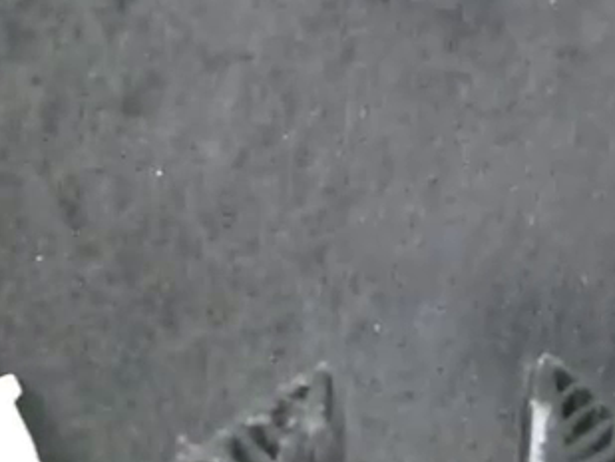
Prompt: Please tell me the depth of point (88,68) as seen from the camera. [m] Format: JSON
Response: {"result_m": 0.163}

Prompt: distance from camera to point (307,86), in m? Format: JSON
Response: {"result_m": 0.158}

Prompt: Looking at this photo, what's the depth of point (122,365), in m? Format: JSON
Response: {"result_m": 0.163}

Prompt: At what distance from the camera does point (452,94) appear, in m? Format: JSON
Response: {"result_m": 0.155}

